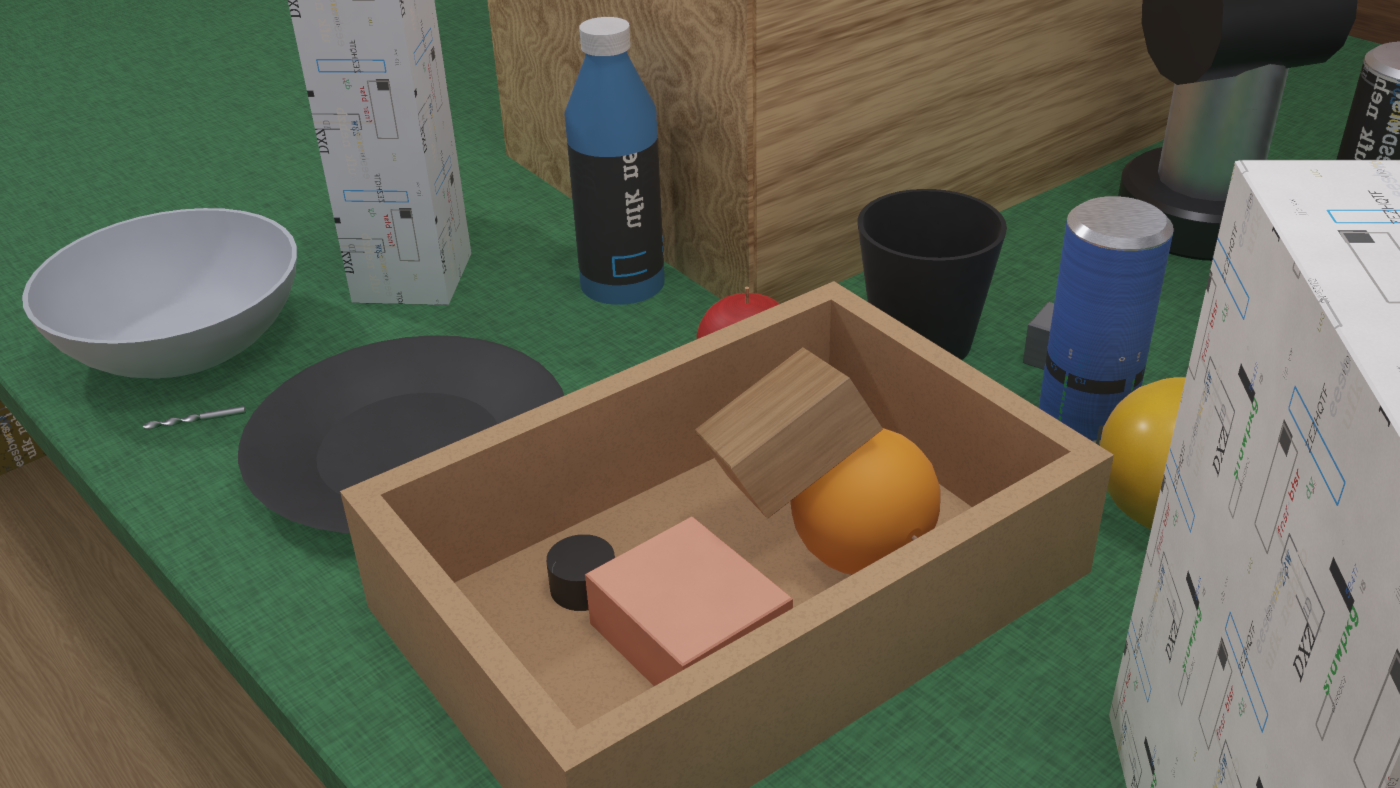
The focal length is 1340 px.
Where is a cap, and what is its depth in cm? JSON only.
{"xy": [574, 568], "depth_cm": 64.8}
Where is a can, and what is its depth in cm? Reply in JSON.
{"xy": [1103, 309], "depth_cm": 69.3}
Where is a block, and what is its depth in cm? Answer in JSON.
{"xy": [788, 430], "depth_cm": 61.1}
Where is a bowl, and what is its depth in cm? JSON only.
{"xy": [164, 291], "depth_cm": 89.2}
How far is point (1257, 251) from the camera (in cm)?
41.5
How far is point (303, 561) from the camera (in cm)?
69.2
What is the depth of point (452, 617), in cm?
55.2
